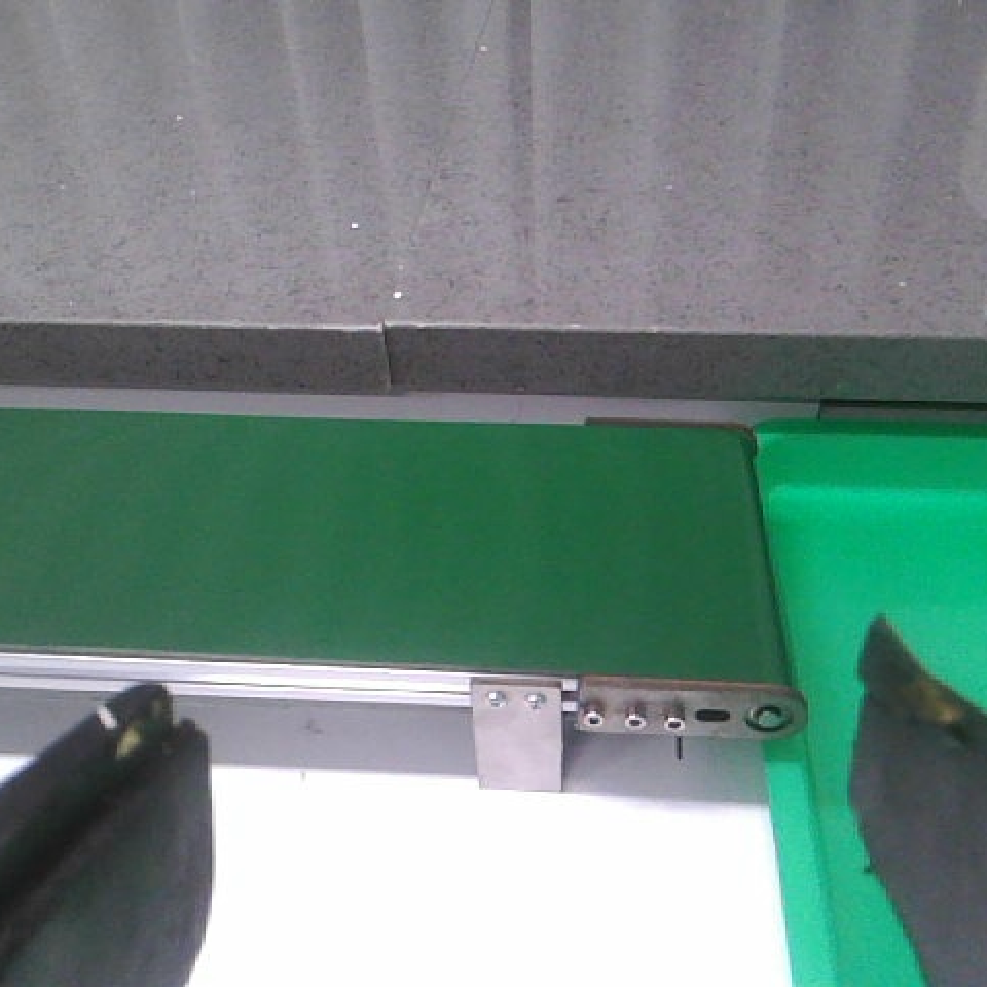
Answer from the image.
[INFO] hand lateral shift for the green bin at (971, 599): right: 215 mm
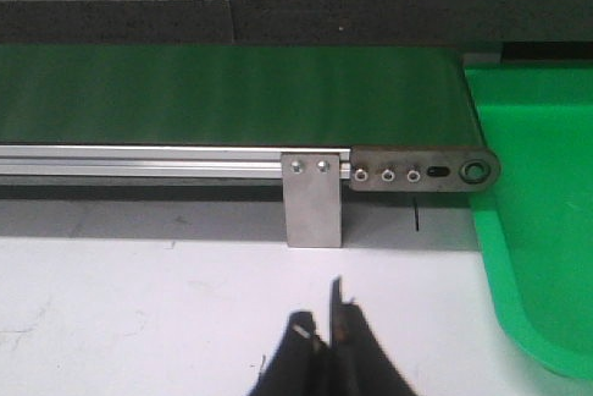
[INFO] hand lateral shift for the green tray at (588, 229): right: 164 mm
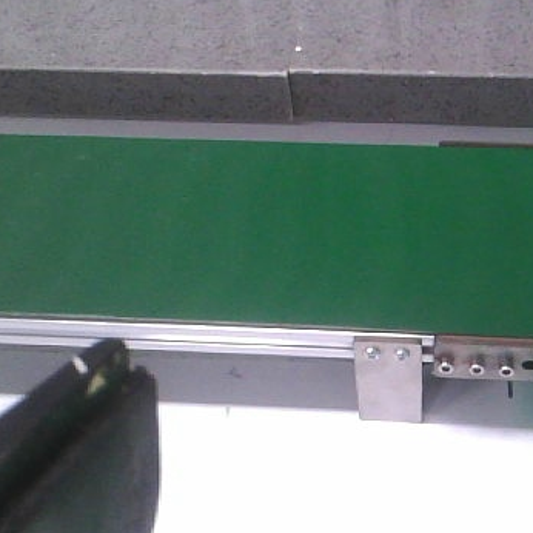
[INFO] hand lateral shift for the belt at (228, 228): left: 87 mm
